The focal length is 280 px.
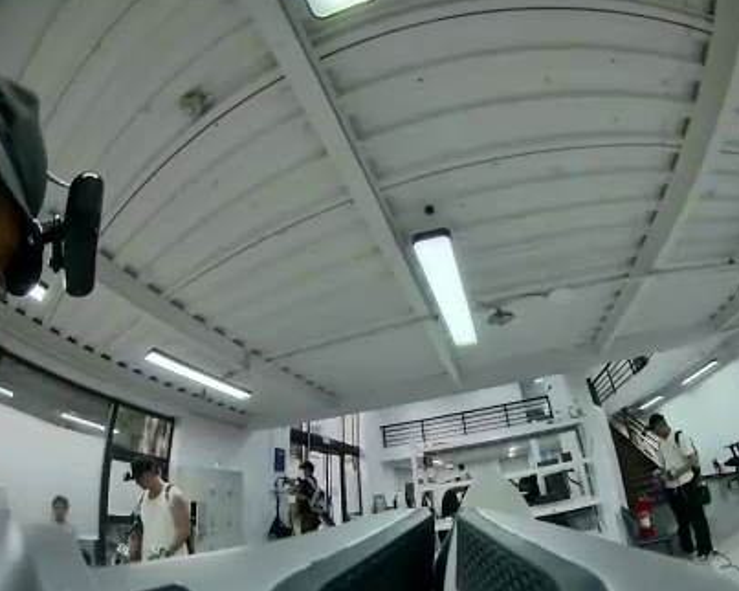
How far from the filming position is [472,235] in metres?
1.909

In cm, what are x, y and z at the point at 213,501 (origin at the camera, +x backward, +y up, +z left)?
(-334.7, -282.5, 254.3)

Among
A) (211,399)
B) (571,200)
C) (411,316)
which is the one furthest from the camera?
(211,399)

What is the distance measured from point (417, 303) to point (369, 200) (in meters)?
0.961

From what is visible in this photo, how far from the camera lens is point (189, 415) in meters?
4.132

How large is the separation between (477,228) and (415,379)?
2.495 m

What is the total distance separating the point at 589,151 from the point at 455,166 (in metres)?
0.824

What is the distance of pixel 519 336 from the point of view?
289.0 centimetres

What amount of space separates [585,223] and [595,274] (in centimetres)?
67.8

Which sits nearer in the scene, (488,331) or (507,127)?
(507,127)

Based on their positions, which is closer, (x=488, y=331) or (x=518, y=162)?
(x=518, y=162)

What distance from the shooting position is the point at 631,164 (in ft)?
4.255

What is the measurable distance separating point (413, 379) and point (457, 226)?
248.0 centimetres

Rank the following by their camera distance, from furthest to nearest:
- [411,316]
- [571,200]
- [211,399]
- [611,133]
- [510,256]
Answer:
[211,399]
[411,316]
[510,256]
[571,200]
[611,133]

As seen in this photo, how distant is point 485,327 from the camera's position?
276.3 cm

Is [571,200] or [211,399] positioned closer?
[571,200]

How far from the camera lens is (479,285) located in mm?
2280

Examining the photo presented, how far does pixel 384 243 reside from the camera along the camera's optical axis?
1.735 m

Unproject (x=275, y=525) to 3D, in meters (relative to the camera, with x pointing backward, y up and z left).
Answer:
(-4.078, -4.020, 2.007)

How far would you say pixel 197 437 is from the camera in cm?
407.4

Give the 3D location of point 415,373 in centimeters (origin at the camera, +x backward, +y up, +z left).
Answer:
(-357.8, -103.1, -59.0)

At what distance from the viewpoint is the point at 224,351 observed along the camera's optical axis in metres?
2.790

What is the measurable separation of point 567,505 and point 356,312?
2.951 metres
